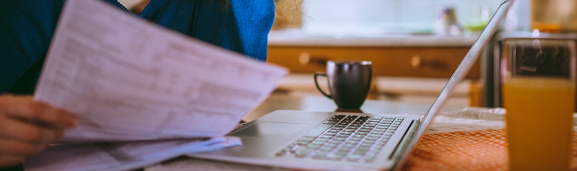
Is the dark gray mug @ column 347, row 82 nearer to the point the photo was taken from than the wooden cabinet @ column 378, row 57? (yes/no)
Yes

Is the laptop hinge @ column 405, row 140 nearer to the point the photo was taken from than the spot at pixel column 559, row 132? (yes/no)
No

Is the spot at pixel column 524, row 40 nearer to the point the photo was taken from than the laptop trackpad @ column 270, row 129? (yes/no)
No

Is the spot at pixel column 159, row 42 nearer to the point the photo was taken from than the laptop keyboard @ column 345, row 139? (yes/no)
Yes

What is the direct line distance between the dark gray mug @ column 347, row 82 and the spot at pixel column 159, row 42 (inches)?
20.5 in

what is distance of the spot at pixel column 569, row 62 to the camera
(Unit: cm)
179.8 cm

